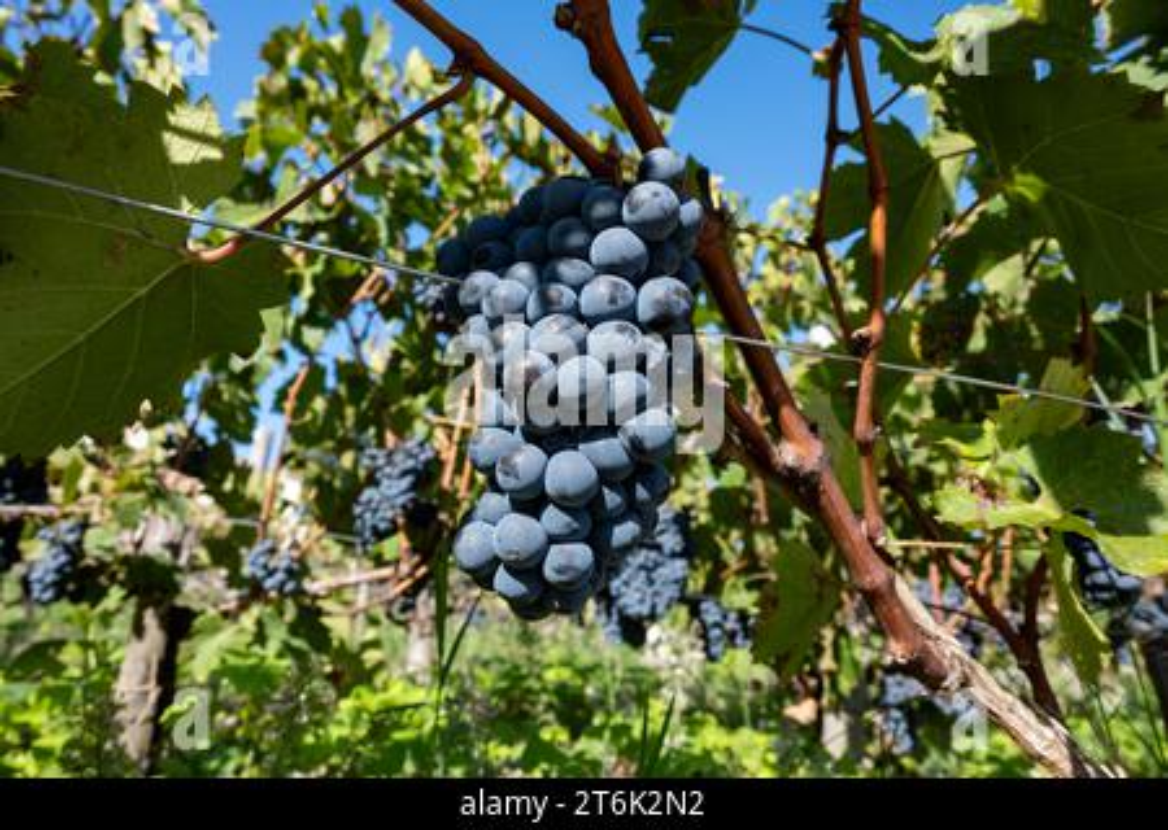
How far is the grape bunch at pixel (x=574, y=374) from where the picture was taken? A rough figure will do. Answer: Close to 17 in.
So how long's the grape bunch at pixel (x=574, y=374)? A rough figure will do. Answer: That's around 6 in.
